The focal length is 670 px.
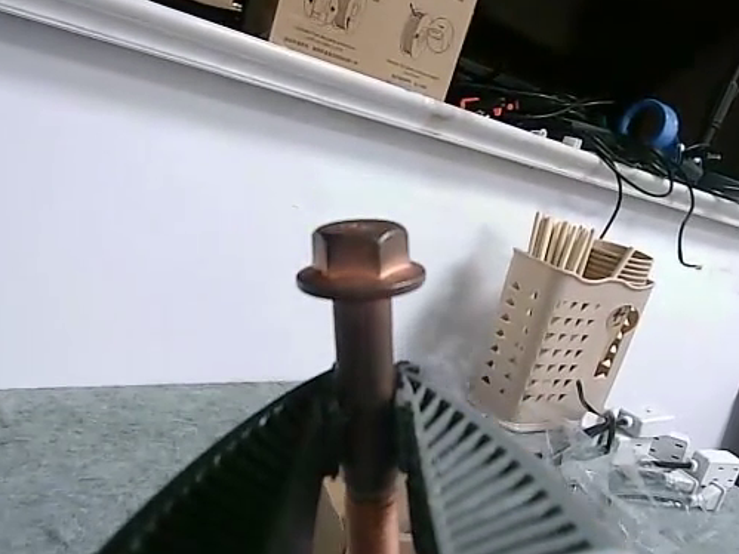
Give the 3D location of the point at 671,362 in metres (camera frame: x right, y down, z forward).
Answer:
(0.488, 0.137, 1.067)

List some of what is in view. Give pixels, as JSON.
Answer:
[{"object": "bolt", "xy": [368, 416]}]

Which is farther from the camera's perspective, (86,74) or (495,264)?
(495,264)

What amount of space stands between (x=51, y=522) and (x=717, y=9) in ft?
4.163

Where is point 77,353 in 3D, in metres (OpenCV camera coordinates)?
(-0.205, 0.054, 0.475)

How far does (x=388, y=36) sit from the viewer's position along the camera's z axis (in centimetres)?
61.8

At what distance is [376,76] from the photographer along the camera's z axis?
625 millimetres

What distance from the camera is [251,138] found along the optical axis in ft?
1.697

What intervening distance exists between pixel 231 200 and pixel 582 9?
705 mm

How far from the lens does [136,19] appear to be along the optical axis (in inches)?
17.07

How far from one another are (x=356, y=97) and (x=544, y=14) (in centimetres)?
50.0

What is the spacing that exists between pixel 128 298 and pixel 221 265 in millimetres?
75

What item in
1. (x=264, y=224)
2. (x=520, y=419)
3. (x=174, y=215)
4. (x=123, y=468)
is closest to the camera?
(x=123, y=468)

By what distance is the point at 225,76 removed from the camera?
48.3 cm

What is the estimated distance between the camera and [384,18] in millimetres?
609

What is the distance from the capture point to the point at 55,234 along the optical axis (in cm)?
44.4

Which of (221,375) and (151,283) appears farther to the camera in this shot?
(221,375)

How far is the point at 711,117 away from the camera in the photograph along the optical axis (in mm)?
1233
